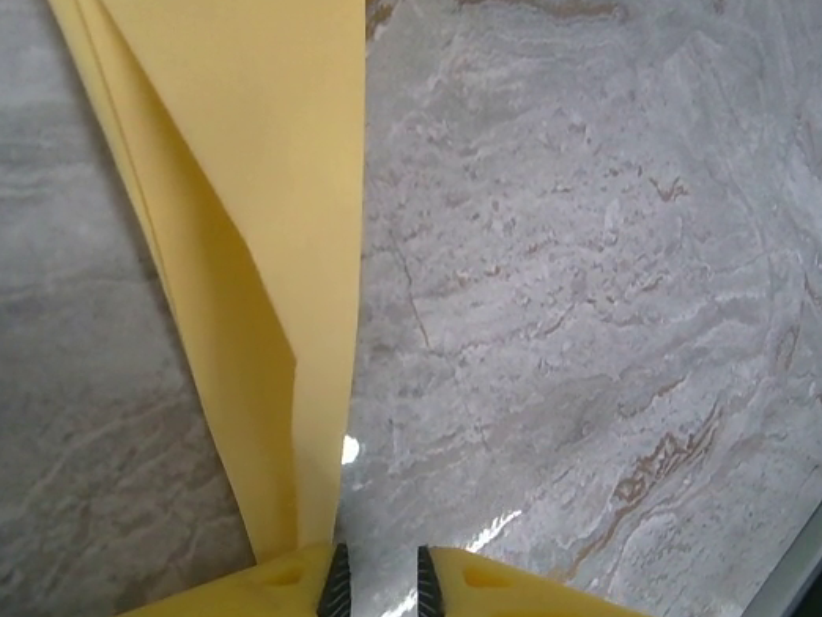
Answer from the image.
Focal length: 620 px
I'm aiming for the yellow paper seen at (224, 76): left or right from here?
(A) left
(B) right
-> (A) left
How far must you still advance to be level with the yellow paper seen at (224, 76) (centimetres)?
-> 1.0 cm
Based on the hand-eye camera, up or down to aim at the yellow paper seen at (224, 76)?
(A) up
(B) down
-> (A) up
